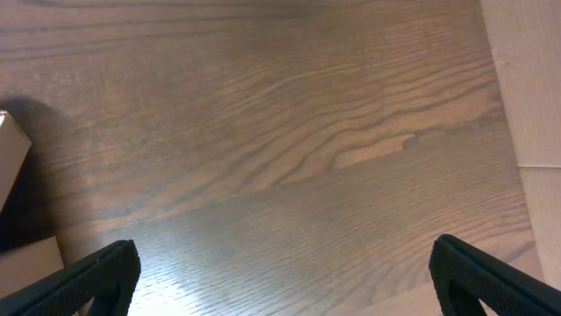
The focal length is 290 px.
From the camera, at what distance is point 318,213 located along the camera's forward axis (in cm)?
34.7

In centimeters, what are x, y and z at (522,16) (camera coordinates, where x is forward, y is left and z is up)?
(35.8, -31.1, 17.8)

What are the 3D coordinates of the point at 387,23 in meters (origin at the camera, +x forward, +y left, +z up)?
(0.371, -0.144, 0.175)

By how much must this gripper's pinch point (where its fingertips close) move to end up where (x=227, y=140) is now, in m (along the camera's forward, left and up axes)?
(0.233, 0.058, 0.053)

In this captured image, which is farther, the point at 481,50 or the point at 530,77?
the point at 481,50

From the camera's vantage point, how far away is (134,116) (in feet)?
1.013

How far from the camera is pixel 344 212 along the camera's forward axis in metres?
0.354

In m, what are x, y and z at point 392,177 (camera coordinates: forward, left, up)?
(0.368, -0.148, -0.027)

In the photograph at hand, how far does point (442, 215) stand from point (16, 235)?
0.496m

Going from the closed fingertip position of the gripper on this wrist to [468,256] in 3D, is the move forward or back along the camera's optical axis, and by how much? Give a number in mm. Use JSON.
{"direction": "back", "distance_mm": 23}

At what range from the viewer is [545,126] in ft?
1.194

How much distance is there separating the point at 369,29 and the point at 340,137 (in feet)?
0.481

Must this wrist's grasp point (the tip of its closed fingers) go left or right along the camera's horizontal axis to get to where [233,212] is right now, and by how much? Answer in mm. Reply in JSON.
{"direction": "left", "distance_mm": 51}

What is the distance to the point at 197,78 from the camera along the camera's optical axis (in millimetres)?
323

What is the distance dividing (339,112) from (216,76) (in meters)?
0.155

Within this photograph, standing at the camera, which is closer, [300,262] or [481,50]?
[300,262]

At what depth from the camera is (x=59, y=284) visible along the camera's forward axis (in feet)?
0.199

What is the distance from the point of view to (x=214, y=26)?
1.075ft

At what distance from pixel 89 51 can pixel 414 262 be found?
18.11 inches

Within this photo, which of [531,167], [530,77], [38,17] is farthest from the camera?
[531,167]

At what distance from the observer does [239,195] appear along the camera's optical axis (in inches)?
12.96

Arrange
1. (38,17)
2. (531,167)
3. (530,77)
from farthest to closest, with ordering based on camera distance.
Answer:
(531,167) > (530,77) > (38,17)

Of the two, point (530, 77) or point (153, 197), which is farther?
point (530, 77)

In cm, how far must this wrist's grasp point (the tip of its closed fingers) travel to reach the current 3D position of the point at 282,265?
26.0

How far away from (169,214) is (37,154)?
146mm

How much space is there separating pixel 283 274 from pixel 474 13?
44.1 centimetres

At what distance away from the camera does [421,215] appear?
37.5cm
